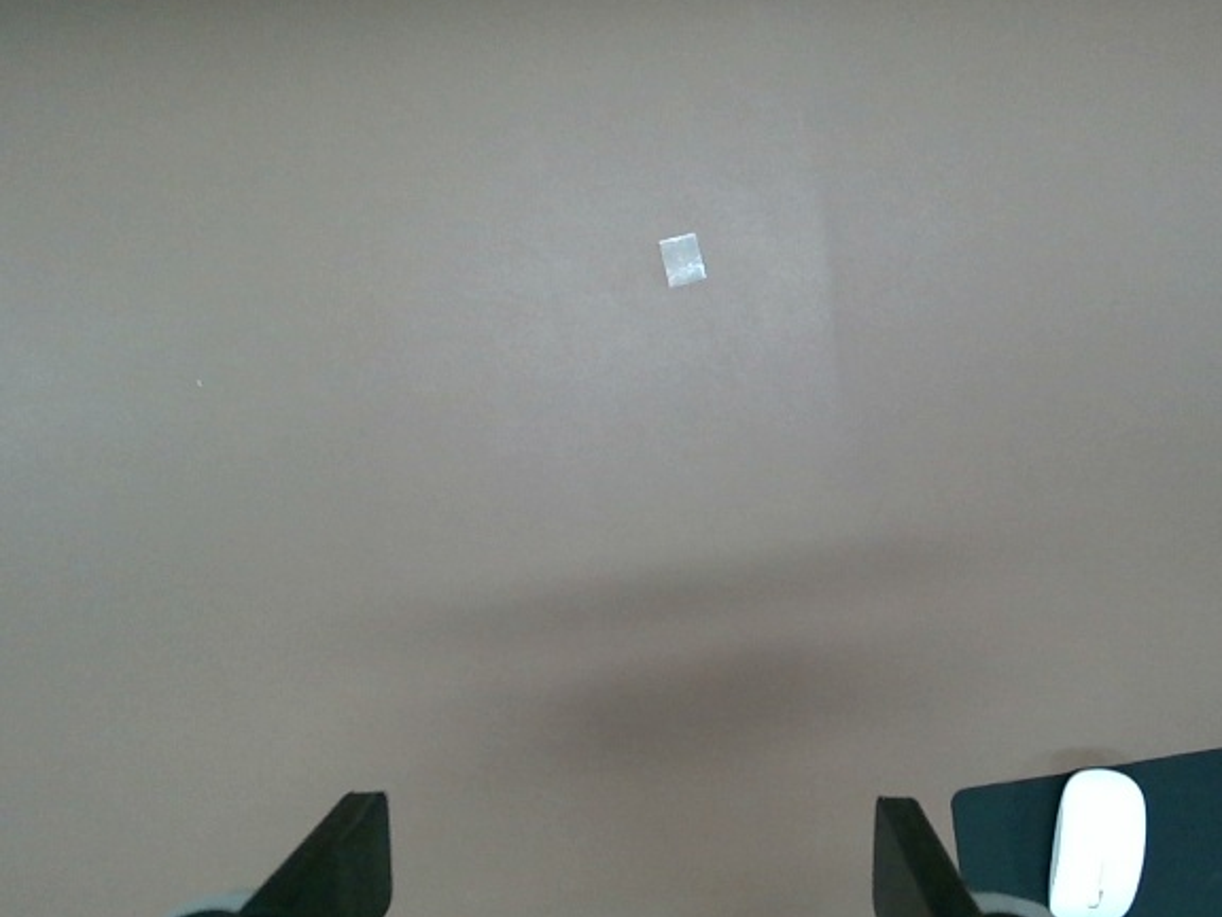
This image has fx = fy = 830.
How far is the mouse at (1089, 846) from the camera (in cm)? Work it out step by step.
Real size ≈ 6.2 cm
Endpoints: (1053, 843), (1144, 852)
Size in the image = √((1144 - 1053)² + (852 - 843)²) = 91 px
Depth = focal length × real size / size in the image = 830 × 6.2 / 91 = 56.5 cm
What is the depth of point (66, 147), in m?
0.510
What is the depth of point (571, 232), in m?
0.518
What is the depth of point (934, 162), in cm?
51.3
